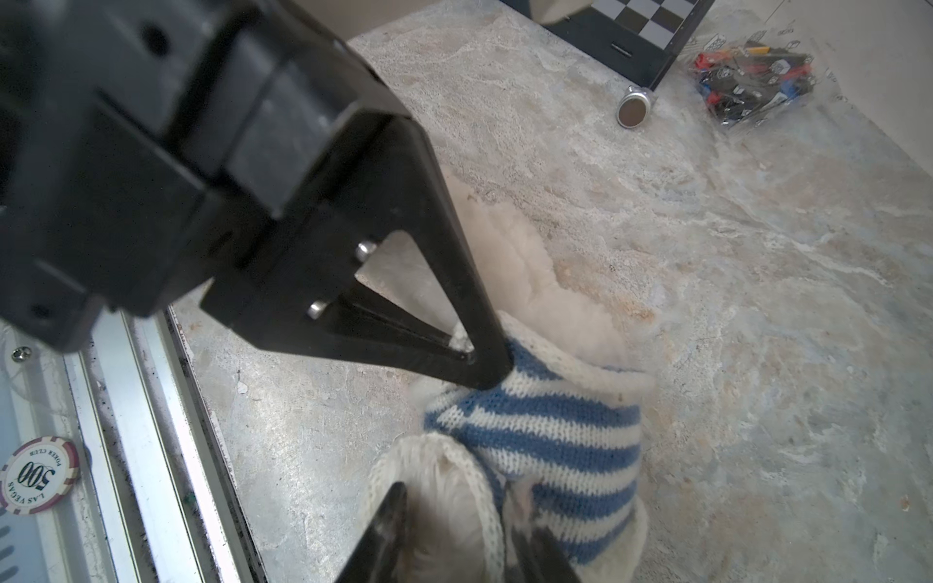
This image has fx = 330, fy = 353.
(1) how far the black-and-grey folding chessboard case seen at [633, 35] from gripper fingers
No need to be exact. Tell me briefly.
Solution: roughly 42 cm
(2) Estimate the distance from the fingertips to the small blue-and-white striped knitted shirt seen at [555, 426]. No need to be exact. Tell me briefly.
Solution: 4 cm in a straight line.
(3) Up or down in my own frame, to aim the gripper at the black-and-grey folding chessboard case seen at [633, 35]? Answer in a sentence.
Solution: It's up.
